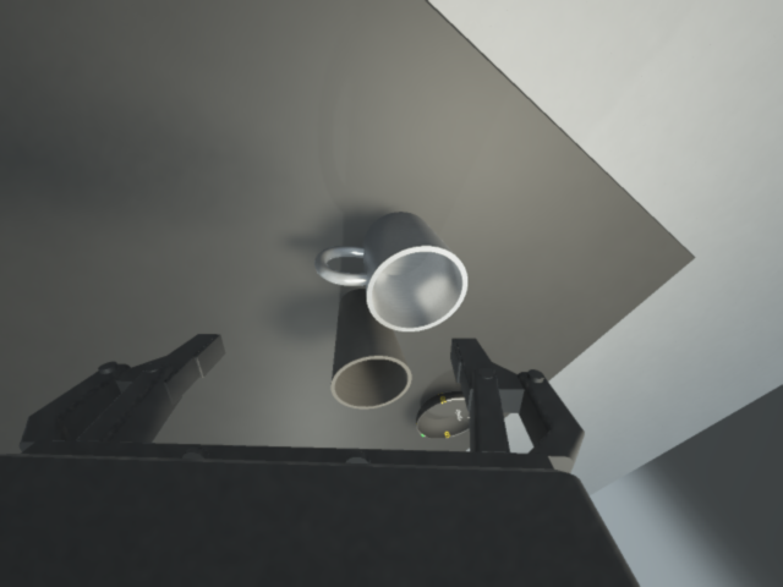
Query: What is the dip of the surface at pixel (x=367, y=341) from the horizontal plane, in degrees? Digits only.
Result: 84
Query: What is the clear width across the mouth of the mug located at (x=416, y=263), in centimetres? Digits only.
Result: 7.4
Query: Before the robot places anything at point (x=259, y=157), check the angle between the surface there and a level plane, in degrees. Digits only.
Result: 0
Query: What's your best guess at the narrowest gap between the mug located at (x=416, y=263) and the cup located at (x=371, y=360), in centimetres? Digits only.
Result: 1.0
